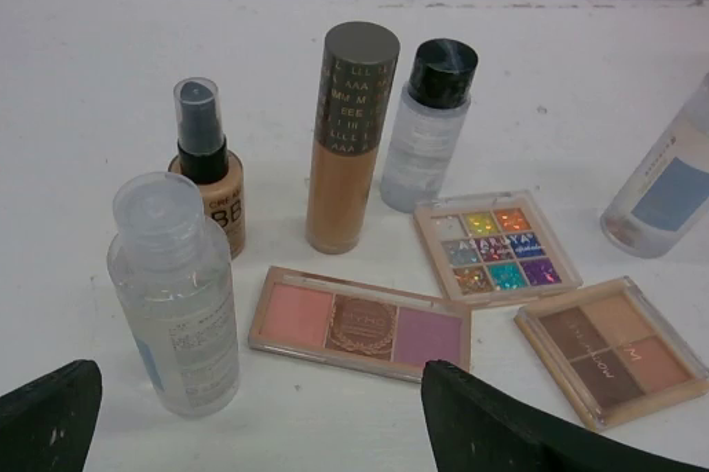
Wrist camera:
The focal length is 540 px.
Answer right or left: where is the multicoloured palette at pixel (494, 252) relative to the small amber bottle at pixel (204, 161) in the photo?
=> Right.
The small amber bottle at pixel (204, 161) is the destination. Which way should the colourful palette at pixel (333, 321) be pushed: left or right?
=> Left.
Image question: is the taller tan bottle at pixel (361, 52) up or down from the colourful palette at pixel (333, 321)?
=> Up.
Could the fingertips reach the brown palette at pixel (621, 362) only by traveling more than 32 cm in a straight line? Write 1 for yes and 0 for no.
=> 0
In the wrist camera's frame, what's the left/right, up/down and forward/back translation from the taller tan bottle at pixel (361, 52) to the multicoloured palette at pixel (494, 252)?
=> Right 8.7 cm / down 6.6 cm / forward 9.1 cm.
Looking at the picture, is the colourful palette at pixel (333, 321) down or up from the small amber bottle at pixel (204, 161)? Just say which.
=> Down.
